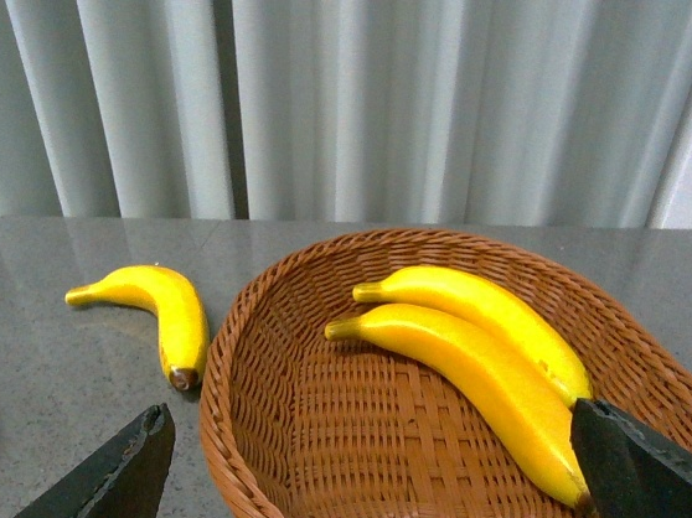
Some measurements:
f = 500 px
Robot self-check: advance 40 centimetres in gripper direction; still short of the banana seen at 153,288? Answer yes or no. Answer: no
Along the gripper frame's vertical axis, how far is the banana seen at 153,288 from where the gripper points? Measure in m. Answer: down: 0.125 metres
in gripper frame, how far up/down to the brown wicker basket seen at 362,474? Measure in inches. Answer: down: 5.9 inches
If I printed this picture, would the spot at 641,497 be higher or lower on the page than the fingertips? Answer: lower
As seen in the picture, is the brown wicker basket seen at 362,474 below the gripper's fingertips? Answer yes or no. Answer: yes
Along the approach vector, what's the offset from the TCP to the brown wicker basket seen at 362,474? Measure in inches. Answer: 4.5 inches
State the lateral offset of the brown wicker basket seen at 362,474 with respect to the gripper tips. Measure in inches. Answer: right: 0.6 inches
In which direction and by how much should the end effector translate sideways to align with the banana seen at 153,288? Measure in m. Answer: left: 0.146 metres
